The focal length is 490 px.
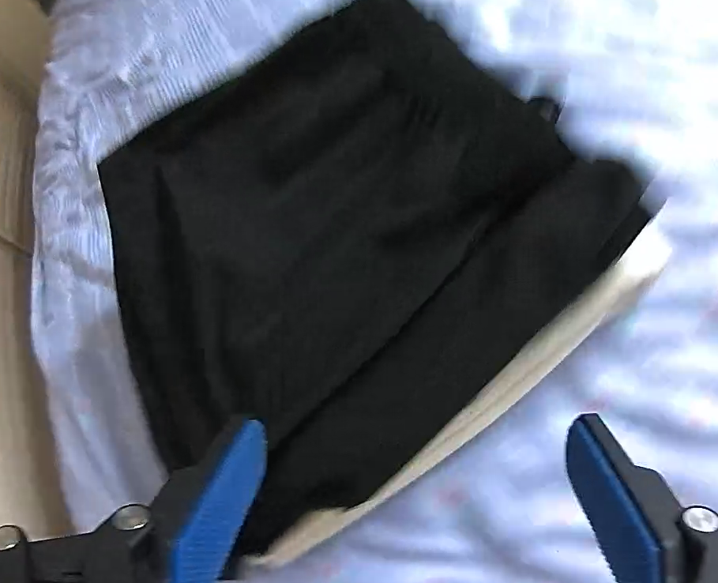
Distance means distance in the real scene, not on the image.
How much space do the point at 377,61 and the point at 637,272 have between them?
0.631ft

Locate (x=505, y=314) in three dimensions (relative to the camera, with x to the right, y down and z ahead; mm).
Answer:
(68, 11, 219)

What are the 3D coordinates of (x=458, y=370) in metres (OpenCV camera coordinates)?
(0.045, 0.037, 0.220)

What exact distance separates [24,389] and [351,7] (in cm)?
117.8

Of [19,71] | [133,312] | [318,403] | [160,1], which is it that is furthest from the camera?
[19,71]

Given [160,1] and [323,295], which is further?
[160,1]

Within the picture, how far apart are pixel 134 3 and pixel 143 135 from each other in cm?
64.0

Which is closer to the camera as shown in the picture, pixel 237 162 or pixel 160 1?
pixel 237 162

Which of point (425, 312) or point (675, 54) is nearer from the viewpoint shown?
point (425, 312)

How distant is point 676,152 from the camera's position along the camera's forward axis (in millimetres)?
275

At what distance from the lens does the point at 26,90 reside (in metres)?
1.59

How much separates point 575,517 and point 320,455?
15.1cm

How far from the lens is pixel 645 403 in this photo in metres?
0.24

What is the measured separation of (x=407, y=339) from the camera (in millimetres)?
227

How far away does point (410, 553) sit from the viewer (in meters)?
0.27

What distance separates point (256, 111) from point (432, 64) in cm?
11.8

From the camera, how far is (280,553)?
0.27 metres

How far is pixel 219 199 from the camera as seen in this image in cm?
29.1

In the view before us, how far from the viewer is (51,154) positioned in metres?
0.65

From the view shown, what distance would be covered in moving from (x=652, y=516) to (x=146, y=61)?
72.4 centimetres

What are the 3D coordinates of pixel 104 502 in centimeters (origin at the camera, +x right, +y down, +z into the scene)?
(-22.5, 18.0, 35.5)

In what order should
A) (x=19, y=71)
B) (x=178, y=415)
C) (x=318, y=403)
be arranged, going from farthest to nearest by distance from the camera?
(x=19, y=71), (x=178, y=415), (x=318, y=403)

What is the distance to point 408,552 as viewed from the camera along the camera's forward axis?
0.27m
